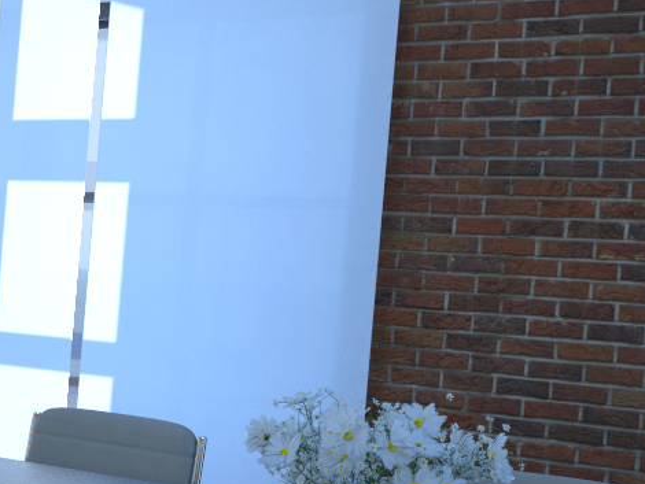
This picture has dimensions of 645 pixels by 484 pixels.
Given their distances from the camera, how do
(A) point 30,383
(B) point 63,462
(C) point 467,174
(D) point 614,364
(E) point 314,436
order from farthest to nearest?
(A) point 30,383
(C) point 467,174
(D) point 614,364
(B) point 63,462
(E) point 314,436

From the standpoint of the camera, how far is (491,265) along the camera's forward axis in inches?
163

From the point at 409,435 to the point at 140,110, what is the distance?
3515mm

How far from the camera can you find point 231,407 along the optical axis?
440cm

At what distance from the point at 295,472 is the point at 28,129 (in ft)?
12.3

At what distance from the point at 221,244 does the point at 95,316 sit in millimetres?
618

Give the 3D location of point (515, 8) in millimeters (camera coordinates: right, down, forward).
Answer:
(636, -773, 4194)

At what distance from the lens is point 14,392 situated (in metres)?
4.82

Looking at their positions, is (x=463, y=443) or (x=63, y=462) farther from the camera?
(x=63, y=462)

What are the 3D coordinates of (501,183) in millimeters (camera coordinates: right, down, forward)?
(593, -193, 4148)

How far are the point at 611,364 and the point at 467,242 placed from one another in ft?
2.05

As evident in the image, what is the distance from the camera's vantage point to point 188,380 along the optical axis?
4.49 meters

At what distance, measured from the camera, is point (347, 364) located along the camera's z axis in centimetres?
423

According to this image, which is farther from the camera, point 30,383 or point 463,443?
point 30,383

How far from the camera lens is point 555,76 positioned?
412 cm

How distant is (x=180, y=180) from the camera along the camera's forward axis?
4588 millimetres

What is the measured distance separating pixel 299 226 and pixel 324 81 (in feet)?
1.71

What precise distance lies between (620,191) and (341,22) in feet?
3.75

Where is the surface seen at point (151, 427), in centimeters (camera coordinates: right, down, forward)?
(-42, 46, 298)

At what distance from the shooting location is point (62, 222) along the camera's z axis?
4799 mm

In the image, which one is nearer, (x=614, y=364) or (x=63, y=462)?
(x=63, y=462)

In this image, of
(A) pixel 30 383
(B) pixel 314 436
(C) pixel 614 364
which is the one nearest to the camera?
(B) pixel 314 436

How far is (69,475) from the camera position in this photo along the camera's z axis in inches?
104
